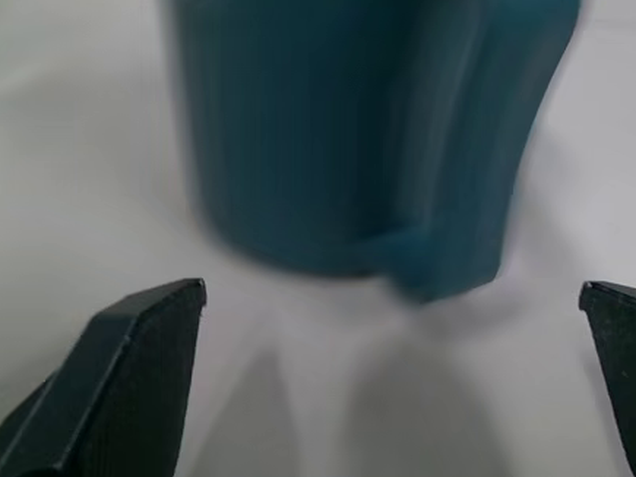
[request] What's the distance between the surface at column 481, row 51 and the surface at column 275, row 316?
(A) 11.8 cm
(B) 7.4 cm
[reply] B
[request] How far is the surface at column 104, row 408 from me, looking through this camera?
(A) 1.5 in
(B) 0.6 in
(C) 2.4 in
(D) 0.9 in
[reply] C
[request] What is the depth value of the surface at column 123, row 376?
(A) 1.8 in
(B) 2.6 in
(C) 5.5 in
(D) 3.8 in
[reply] B
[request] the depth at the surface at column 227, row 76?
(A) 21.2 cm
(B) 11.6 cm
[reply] B
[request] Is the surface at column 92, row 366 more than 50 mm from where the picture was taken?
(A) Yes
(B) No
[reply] A
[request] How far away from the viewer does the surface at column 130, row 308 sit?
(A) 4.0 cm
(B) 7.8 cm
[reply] B
